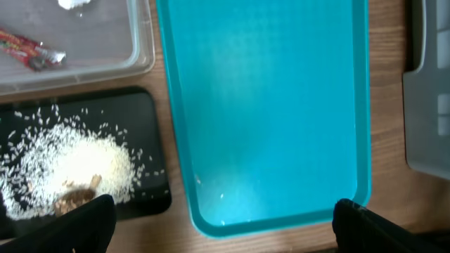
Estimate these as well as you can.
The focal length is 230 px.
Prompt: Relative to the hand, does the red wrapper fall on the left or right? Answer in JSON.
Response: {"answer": "left"}

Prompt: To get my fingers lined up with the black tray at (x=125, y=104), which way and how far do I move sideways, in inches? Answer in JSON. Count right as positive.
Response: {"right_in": -5.8}

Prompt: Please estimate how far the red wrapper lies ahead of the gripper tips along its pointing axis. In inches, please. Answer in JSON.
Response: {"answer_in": 10.1}

